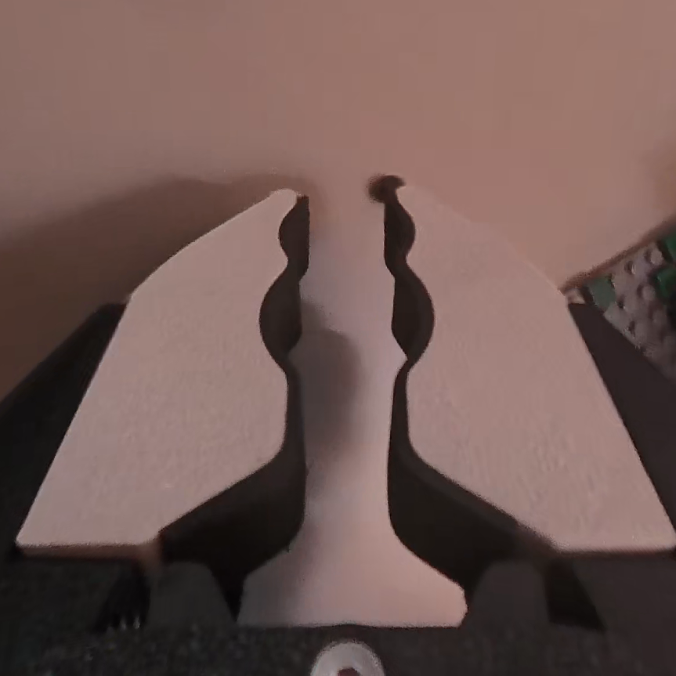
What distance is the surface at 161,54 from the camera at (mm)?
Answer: 148 millimetres
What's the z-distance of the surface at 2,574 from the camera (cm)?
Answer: 6.6 centimetres
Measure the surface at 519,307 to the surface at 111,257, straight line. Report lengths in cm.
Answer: 9.8 centimetres
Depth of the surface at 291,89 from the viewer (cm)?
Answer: 15.8 centimetres
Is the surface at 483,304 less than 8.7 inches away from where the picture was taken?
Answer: yes
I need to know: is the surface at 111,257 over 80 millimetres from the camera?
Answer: yes
